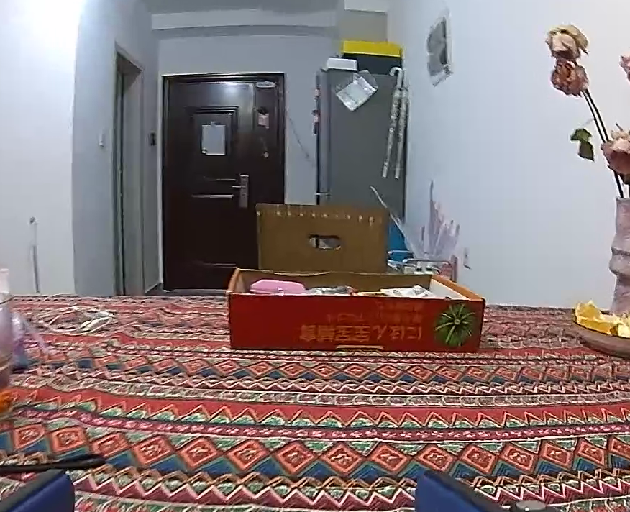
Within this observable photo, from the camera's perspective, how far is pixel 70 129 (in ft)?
9.03

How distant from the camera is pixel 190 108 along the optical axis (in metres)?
4.89

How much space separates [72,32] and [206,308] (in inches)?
102.13

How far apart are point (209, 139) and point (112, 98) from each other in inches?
58.64

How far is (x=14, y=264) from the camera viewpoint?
279.5cm

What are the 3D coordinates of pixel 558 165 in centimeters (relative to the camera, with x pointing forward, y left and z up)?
(145.3, -71.3, 28.3)

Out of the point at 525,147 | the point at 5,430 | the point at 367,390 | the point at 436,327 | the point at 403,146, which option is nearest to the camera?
the point at 5,430

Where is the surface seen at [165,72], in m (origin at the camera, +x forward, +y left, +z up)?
(4.812, 1.361, 1.796)

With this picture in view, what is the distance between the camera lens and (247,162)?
196.35 inches

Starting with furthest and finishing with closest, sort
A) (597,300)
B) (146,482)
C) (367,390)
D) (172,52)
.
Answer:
(172,52) → (597,300) → (367,390) → (146,482)

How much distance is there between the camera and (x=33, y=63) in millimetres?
2685

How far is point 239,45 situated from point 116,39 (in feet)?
5.11

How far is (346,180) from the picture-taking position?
3377 mm

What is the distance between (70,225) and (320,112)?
1.67m

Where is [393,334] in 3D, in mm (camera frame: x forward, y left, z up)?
(651, -97, -93)

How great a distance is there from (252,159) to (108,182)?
1.73m

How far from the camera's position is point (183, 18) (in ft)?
14.90

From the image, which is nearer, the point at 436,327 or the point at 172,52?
the point at 436,327

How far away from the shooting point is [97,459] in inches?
13.29

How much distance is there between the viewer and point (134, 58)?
404.4 centimetres

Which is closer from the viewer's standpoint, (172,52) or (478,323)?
(478,323)

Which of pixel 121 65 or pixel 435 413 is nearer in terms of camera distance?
pixel 435 413

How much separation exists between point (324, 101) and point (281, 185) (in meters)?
1.79
